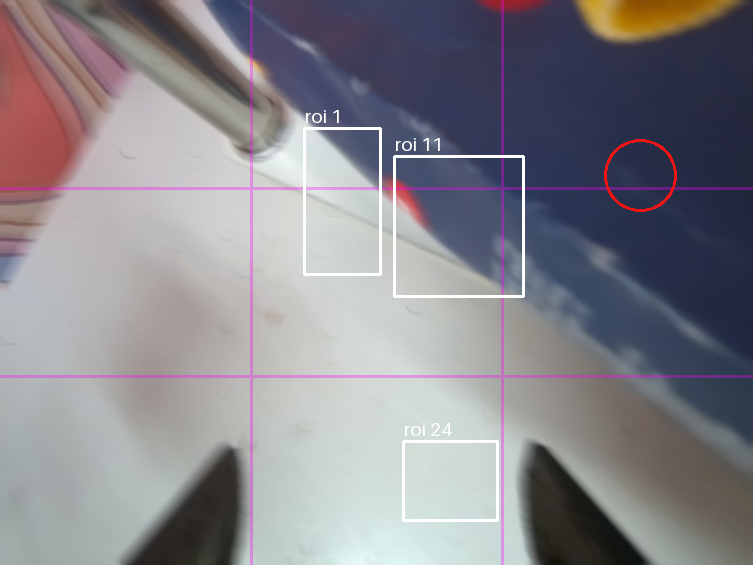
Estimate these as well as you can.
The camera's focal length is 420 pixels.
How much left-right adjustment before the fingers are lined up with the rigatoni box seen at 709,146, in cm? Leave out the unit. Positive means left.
-4.1
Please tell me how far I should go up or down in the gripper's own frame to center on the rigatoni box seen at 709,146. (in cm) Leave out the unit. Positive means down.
-7.3
